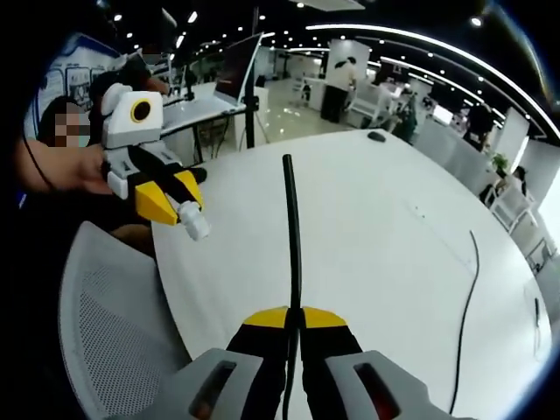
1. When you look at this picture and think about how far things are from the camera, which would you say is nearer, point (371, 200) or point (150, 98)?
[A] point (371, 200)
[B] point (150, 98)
[B]
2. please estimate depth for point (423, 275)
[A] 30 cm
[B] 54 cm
[A]
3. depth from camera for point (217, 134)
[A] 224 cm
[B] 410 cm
[A]
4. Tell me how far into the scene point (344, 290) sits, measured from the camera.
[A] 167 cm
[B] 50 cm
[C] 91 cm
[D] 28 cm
[D]
